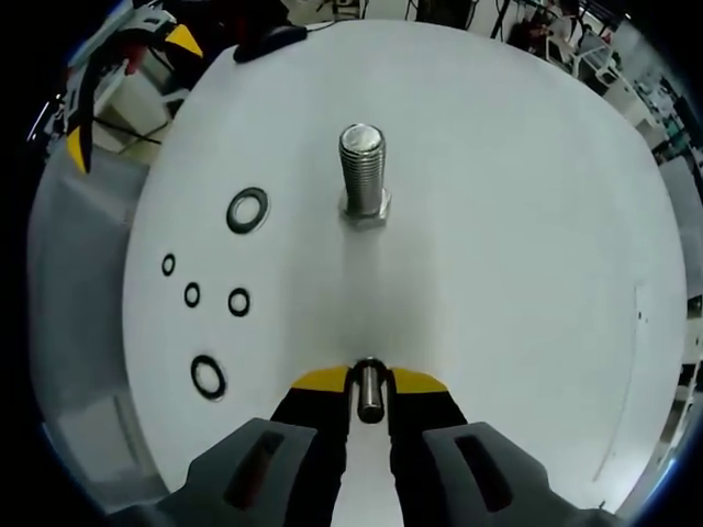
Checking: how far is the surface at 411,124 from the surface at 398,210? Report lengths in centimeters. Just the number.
8.0
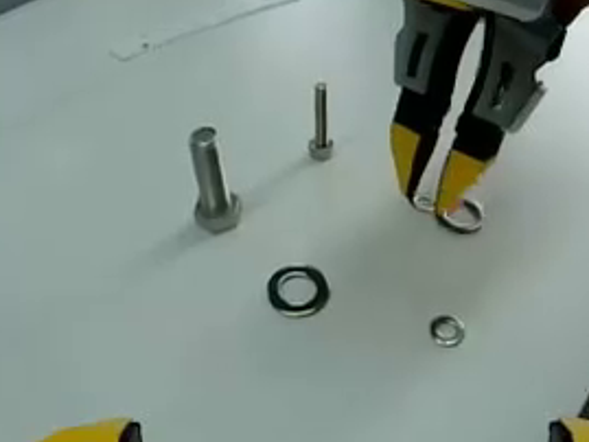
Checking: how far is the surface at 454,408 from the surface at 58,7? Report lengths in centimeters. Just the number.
92.5
